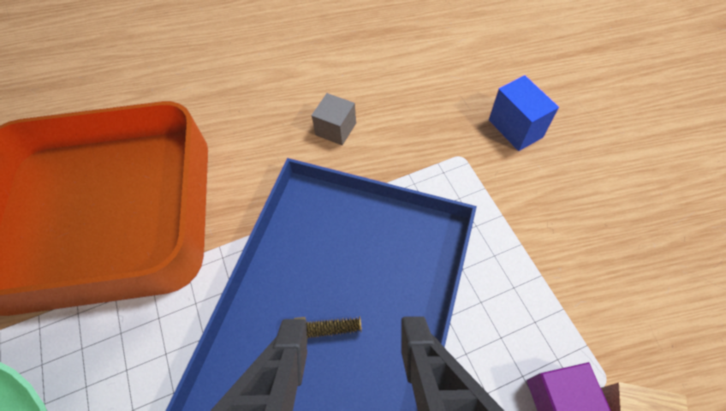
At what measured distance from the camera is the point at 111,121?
39.3 cm

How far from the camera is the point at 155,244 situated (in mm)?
363

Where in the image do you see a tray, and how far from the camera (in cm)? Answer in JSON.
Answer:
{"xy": [333, 274], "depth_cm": 34.5}

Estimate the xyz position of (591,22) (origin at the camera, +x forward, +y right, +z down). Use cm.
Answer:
(47.7, 24.2, -19.4)

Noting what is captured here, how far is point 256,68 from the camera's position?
0.461 metres

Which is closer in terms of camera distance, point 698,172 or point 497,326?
point 497,326

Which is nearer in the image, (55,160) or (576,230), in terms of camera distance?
(576,230)

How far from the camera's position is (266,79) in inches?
17.86

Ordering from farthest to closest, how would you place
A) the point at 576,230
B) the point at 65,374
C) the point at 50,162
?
the point at 50,162 > the point at 576,230 > the point at 65,374

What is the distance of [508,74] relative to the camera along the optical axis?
0.445 m

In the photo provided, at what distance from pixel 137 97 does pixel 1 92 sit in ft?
0.471

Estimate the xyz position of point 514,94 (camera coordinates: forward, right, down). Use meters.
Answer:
(0.379, 0.128, -0.094)

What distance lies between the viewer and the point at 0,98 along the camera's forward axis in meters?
0.454

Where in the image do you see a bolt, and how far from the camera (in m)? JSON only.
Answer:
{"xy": [332, 327], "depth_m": 0.313}

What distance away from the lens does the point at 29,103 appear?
1.473 ft

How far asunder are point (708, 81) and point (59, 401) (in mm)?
611

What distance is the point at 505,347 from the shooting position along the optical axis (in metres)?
0.318

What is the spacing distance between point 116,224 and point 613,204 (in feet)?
1.352

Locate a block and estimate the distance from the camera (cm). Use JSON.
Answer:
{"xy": [568, 390], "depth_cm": 27.3}

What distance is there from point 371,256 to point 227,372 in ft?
0.435
